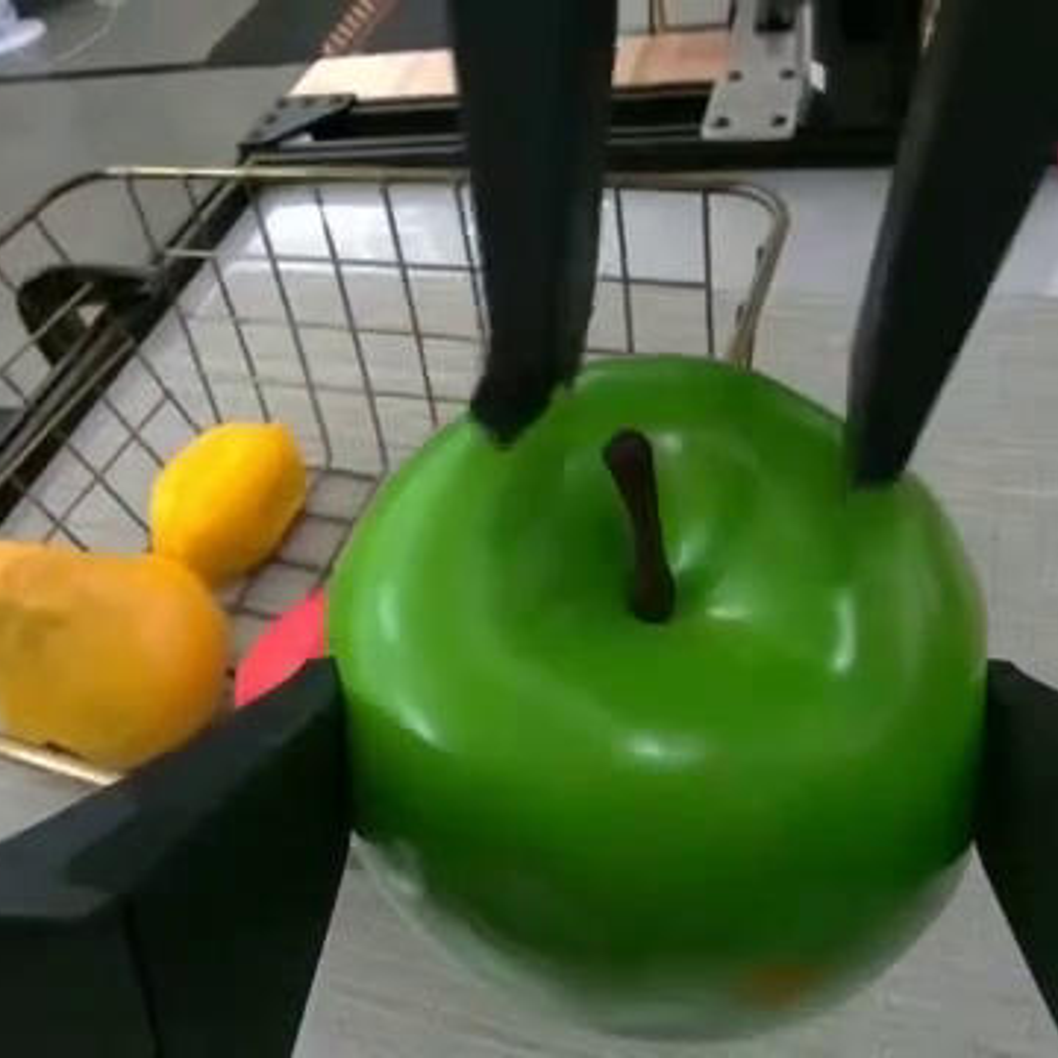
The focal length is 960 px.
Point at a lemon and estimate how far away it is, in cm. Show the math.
Pixel: (230, 492)
Opposite edges: (169, 460), (290, 532)
Span in the image = √((290 − 169)² + (532 − 460)²) = 141 px
Actual span ≈ 5.4 cm
Depth = focal length × actual span ÷ span in the image = 960 × 5.4 ÷ 141 = 36.8 cm
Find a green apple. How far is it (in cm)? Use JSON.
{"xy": [650, 683], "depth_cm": 8.8}
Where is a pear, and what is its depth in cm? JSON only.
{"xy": [89, 648], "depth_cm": 28.7}
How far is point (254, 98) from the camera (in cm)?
270.6
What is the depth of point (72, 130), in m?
2.776
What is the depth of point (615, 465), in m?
0.093
